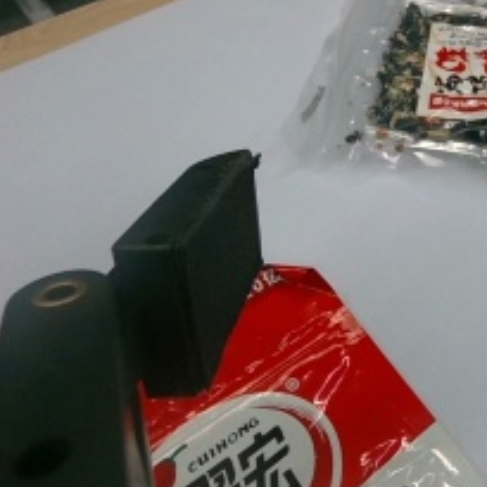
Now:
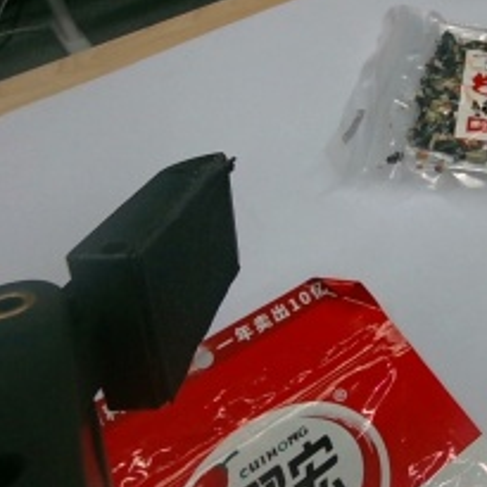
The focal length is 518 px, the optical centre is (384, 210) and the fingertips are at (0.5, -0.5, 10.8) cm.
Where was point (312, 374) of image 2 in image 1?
[263, 364]
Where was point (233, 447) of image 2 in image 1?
[182, 441]
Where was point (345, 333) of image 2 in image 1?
[299, 321]
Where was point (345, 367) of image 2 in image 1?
[298, 355]
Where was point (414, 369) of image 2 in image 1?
[368, 356]
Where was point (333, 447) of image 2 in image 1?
[285, 438]
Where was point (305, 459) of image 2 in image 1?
[255, 451]
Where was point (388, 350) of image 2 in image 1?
[342, 337]
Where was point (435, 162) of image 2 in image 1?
[396, 141]
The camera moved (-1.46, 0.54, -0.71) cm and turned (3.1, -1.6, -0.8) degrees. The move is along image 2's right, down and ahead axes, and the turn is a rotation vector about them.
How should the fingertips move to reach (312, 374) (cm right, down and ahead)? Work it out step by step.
Same point in image 1: (263, 364)
Lens distortion: small
Without the rotation = (263, 364) rotated by (-3.1, 1.6, 0.8) degrees = (274, 392)
Disparity in x = 274 - 312 = -38 px
Pixels from centre = 274 - 384 = -110 px
Depth = (focal length · move right - pixels from centre · move ahead) / disparity = (518 · (-1.46) - (-110) · (-0.71)) / (-38) = (-756.28 - 78.1) / (-38) = -834.38 / (-38) = 22.0 cm
Right of the camera = (x - centre x) · depth / focal length = (312 - 384) · 22.0 / 518 = -3.1 cm
Down from the camera = (y - centre y) · depth / focal length = (374 - 210) · 22.0 / 518 = 7.0 cm
From the fingertips = (right, down, depth) - fingertips = (-3.1, 7.0, 22.0) - (0.5, -0.5, 10.8) = (-3.6, 7.5, 11.2) cm
Would the fingertips close on that exact spot? no
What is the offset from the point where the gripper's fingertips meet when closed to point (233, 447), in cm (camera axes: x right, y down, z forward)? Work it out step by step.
Same point in image 1: (182, 441)
Lens distortion: small
Without the rotation = (182, 441) rotated by (-3.1, 1.6, 0.8) degrees = (190, 470)
Disparity in x = 190 - 233 = -43 px
Pixels from centre = 190 - 384 = -194 px
Depth = (focal length · move right - pixels from centre · move ahead) / disparity = (518 · (-1.46) - (-194) · (-0.71)) / (-43) = (-756.28 - 137.74) / (-43) = -894.02 / (-43) = 20.8 cm
Right of the camera = (x - centre x) · depth / focal length = (233 - 384) · 20.8 / 518 = -6.1 cm
Down from the camera = (y - centre y) · depth / focal length = (447 - 210) · 20.8 / 518 = 9.5 cm
From the fingertips = (right, down, depth) - fingertips = (-6.1, 9.5, 20.8) - (0.5, -0.5, 10.8) = (-6.6, 10.0, 10.0) cm
Would the fingertips close on that exact spot? no
